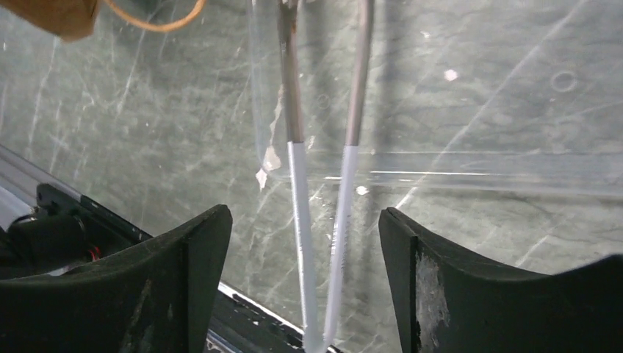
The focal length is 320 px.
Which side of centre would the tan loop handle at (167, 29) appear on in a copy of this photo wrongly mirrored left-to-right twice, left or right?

Left

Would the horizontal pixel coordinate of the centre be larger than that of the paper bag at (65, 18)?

Yes

